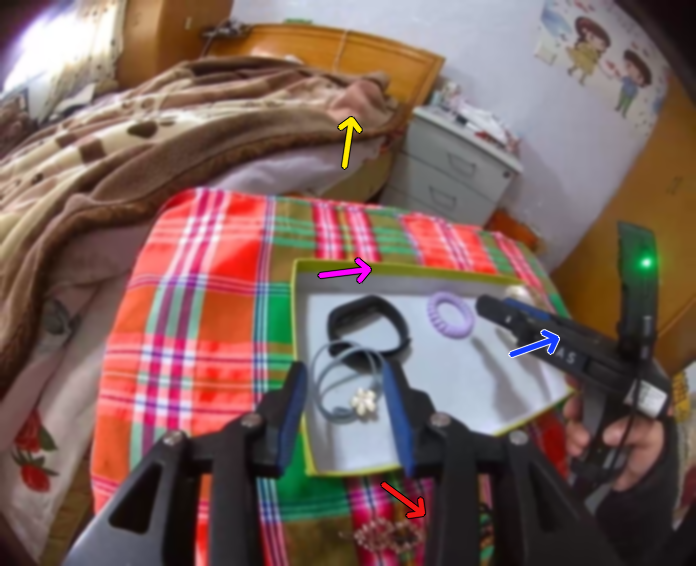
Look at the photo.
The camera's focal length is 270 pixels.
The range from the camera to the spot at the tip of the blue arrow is 11.7 cm.
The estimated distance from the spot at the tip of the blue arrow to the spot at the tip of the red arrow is 14.2 cm.
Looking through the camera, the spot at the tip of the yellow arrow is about 58.5 cm away.
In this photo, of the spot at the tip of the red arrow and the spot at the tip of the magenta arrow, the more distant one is the spot at the tip of the magenta arrow.
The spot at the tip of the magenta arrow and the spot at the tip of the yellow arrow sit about 57.7 cm from each other.
